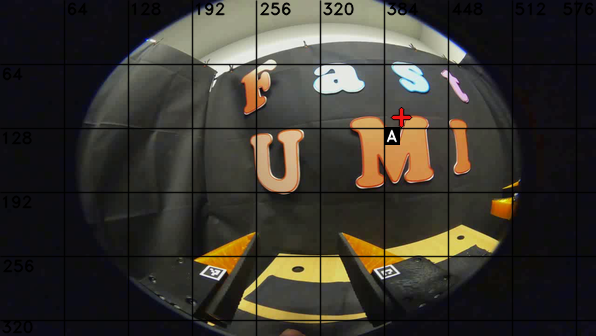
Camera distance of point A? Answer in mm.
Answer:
500 mm from the camera.
